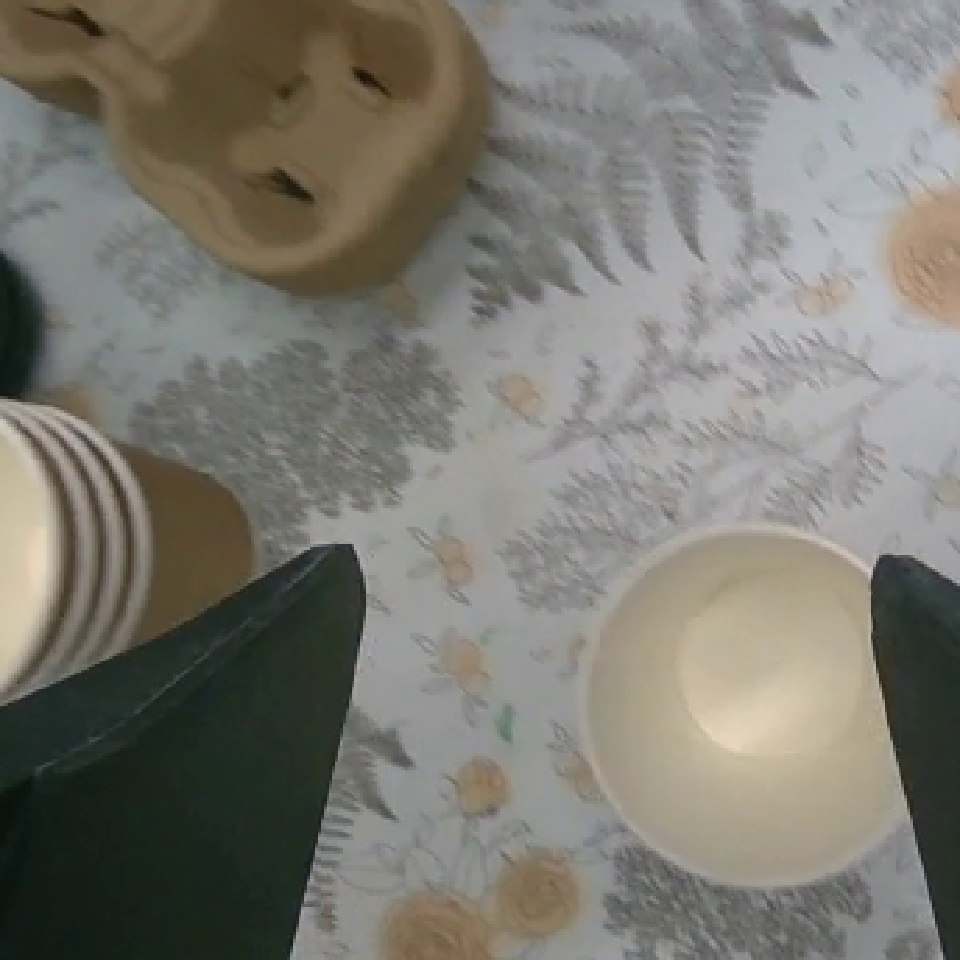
- Report the depth value at the cup located at (x=735, y=715). [mm] No need to be exact. Don't use digits.
- three hundred fifty-eight millimetres
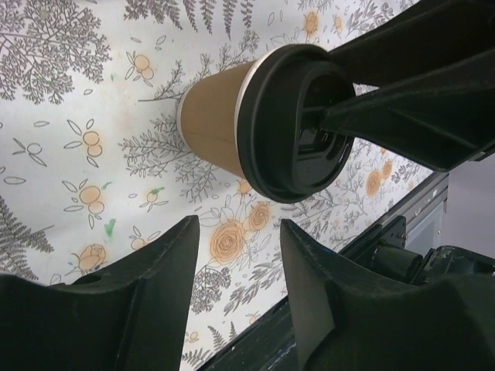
- Report the depth value at the black lid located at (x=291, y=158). [mm] No need to be exact. Don't use digits.
- one hundred forty-four millimetres
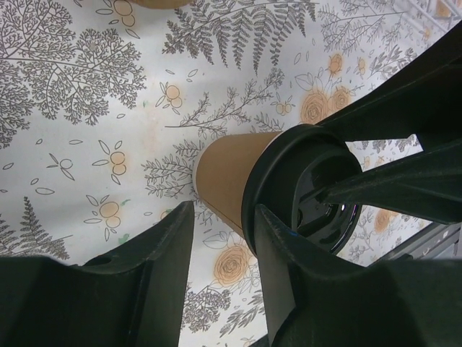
- Report the depth value at the black lid. [mm] No need to be exact. Don't use digits.
- one hundred forty millimetres
